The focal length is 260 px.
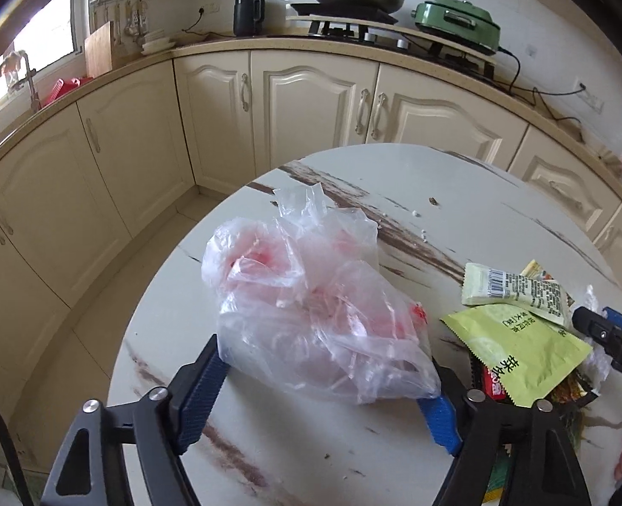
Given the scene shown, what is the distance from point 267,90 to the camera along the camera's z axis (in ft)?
2.14

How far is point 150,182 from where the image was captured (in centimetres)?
92.0

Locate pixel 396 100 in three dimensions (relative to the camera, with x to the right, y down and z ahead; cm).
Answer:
(19.6, -36.0, 53.7)

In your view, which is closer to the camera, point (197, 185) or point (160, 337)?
point (160, 337)

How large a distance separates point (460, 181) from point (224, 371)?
0.24 metres

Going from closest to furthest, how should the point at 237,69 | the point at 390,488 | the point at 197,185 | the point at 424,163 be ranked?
the point at 390,488
the point at 424,163
the point at 237,69
the point at 197,185

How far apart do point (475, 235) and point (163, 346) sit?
19.8cm

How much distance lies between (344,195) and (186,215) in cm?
115.8

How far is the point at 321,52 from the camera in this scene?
1.704ft

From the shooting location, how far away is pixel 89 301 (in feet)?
2.60

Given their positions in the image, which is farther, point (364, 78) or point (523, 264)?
point (364, 78)

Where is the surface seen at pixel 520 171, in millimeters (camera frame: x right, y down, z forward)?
(505, -209, 488)

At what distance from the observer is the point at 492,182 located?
0.23m

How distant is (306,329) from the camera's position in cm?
8.7

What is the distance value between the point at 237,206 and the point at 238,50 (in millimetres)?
702

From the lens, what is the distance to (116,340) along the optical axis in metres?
0.73

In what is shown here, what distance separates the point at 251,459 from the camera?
0.07 meters

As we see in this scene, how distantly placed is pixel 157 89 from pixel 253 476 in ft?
3.54

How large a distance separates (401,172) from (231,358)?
189 millimetres

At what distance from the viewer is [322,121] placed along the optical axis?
26.06 inches

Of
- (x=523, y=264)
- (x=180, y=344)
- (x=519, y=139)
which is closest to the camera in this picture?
(x=180, y=344)

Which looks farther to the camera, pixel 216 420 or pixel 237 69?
pixel 237 69

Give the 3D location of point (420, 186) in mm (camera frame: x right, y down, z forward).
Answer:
(86, -54, 198)
